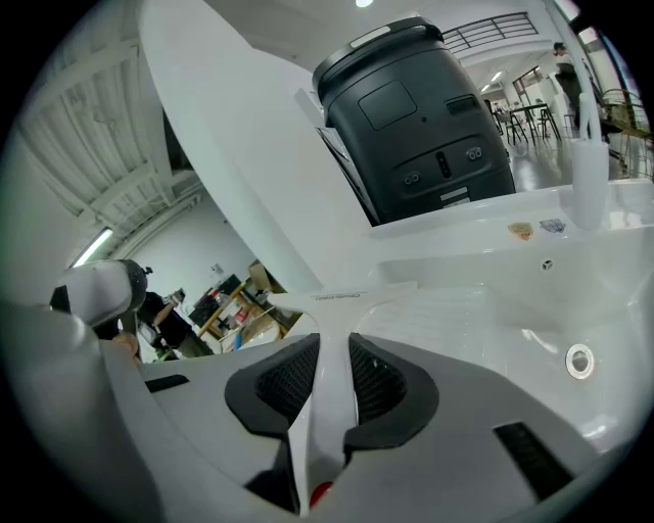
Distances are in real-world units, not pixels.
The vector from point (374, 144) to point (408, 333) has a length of 546 mm.
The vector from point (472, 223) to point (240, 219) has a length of 453 mm.
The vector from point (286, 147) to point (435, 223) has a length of 329 mm.
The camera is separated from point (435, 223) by 266 mm.
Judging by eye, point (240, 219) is 303 mm from the camera.
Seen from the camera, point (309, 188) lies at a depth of 289 mm.
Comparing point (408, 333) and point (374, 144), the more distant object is point (374, 144).
